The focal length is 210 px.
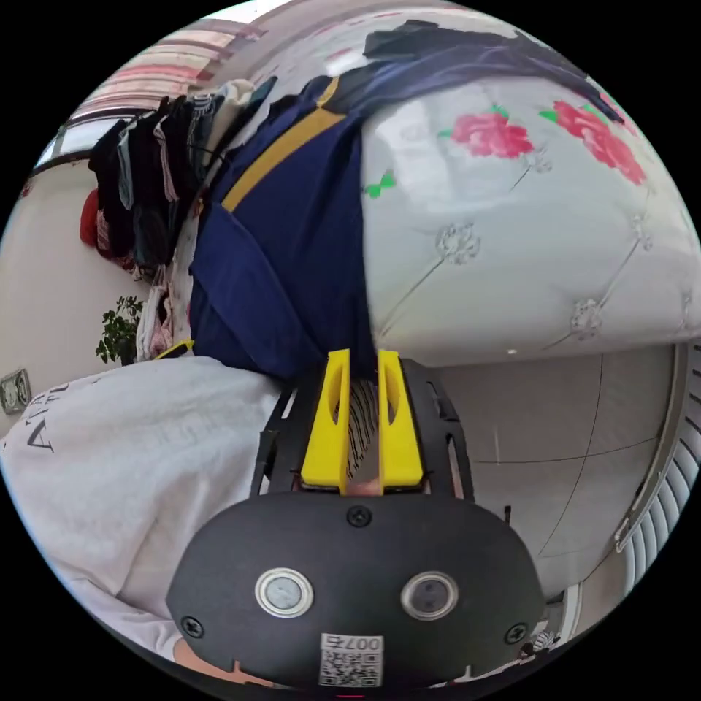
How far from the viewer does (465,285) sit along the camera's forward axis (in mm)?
154

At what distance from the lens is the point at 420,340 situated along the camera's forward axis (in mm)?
193

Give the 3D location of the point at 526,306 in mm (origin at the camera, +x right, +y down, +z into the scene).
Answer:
(148, -41, 130)

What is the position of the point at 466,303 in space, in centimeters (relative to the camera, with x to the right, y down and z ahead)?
(10.3, -4.5, 15.8)

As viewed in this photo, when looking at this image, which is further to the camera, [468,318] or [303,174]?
[303,174]

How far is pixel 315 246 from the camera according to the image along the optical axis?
230mm

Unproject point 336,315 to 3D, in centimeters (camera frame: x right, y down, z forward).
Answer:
(-1.3, -4.5, 22.3)

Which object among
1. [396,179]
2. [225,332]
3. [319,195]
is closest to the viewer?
[396,179]

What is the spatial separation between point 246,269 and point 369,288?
254 mm

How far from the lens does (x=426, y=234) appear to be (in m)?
0.16

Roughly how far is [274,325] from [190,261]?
678 mm

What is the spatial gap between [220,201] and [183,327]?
20.59 inches

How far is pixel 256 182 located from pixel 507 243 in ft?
1.49

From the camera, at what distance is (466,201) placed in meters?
0.14

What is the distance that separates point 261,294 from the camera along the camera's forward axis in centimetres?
30.1

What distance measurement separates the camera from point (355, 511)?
1.79 inches

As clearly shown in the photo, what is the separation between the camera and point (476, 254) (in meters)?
0.14

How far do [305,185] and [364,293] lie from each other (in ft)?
0.67

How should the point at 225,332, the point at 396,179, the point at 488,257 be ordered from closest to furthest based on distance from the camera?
the point at 488,257 → the point at 396,179 → the point at 225,332

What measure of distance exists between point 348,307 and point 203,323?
0.47 metres

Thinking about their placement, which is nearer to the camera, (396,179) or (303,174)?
(396,179)

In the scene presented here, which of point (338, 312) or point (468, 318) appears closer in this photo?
point (468, 318)

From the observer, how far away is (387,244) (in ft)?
0.61
